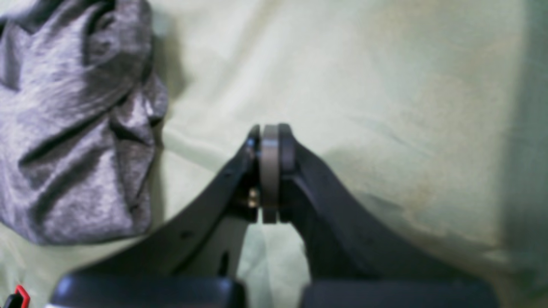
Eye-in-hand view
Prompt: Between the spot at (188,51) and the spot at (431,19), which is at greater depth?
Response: The spot at (188,51).

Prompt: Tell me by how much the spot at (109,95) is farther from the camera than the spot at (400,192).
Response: Approx. 33 mm.

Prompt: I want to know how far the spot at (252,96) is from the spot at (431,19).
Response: Approx. 145 mm.

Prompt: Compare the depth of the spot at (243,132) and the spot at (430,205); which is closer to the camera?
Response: The spot at (430,205).

